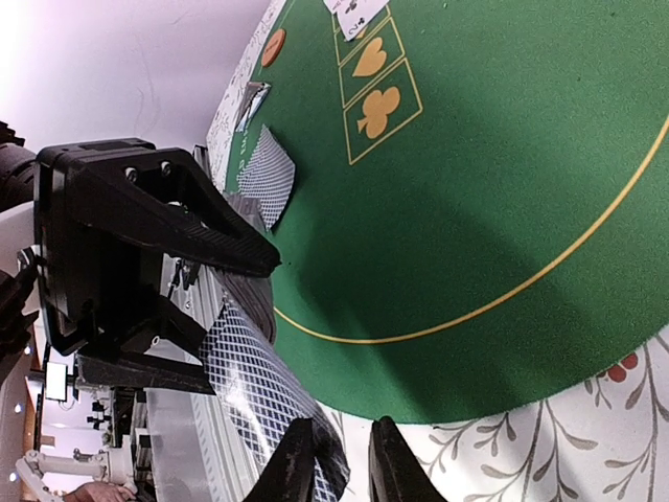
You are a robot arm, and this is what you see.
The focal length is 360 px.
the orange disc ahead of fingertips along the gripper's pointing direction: 356 mm
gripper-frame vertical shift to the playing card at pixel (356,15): up 147 mm
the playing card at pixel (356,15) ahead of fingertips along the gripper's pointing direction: 209 mm
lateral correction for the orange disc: left
